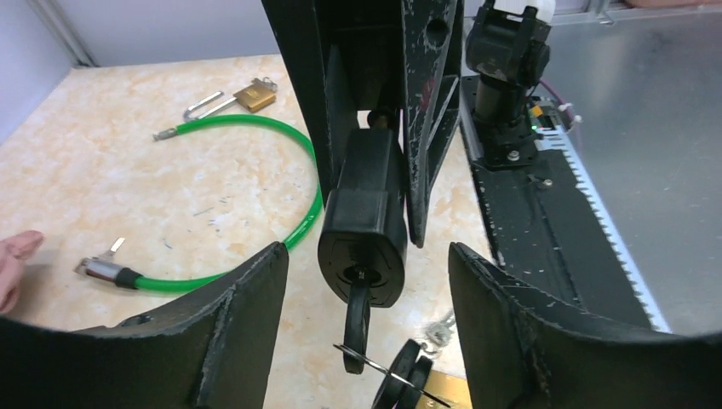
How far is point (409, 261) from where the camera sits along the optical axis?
1.267 feet

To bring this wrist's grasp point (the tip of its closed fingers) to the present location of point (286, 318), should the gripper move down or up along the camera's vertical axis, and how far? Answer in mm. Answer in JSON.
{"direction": "down", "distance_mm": 91}

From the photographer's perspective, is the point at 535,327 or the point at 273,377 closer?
the point at 535,327

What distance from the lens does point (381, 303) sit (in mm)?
137

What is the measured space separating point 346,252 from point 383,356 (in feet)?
0.800

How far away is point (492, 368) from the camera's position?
0.311 ft

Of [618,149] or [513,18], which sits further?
[618,149]

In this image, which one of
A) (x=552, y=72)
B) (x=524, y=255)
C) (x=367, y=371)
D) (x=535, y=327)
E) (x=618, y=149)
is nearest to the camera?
(x=535, y=327)

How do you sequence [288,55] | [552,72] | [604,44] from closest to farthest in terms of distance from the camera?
[288,55] → [552,72] → [604,44]

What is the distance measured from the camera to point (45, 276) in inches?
15.98

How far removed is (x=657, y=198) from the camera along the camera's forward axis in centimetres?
40.6

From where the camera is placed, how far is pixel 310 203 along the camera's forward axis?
0.445m

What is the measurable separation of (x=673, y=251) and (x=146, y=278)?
53.9cm

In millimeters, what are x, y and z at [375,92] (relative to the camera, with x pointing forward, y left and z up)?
(173, -4, 53)

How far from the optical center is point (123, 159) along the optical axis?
525 mm

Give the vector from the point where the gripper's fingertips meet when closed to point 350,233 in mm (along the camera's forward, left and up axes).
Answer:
(-40, 5, 11)

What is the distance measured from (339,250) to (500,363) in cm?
5.5

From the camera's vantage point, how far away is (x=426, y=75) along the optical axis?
130mm

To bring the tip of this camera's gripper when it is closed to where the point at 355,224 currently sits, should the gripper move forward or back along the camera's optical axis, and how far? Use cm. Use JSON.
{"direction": "back", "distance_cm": 4.0}

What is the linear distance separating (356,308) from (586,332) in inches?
2.75

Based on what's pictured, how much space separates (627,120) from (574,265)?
25.9cm

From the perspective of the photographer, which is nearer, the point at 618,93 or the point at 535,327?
the point at 535,327

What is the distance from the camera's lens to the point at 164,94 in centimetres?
62.5

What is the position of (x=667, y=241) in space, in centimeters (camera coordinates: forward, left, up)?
(37.2, -30.7, -3.8)

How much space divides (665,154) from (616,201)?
0.364 ft

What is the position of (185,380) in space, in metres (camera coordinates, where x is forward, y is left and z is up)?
(0.066, 0.033, -0.032)

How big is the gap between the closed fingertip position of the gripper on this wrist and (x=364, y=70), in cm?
8.0
